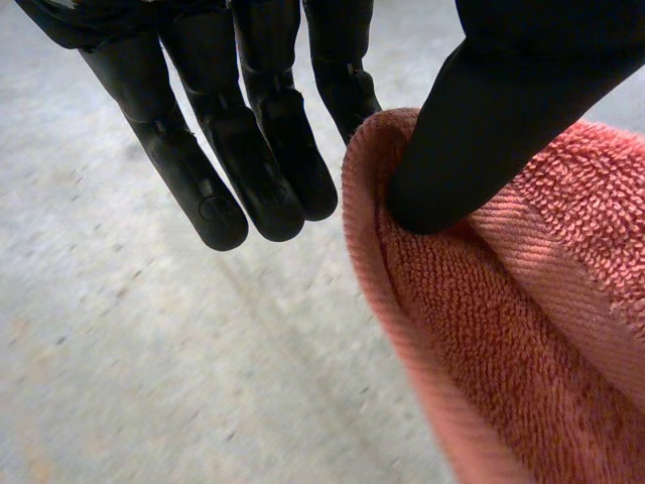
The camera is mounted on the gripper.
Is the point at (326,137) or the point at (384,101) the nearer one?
The closer one is the point at (326,137).
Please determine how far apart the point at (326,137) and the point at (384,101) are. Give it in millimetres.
They're about 286 millimeters apart.
